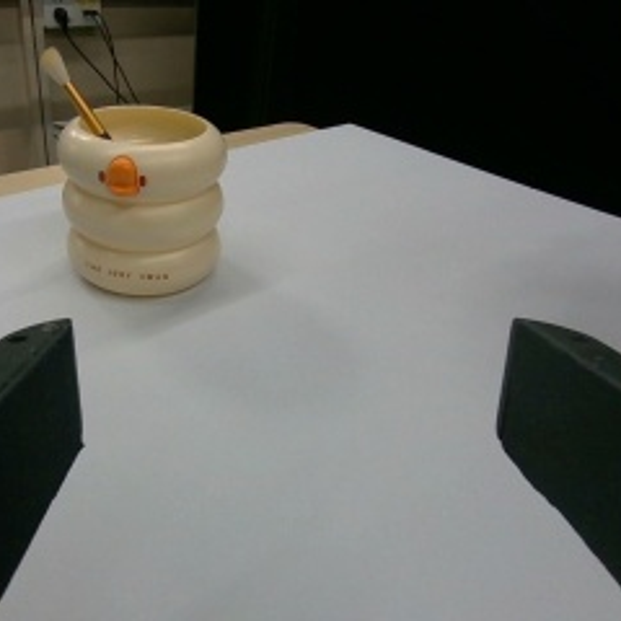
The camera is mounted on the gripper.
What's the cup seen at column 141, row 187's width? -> 97 mm.
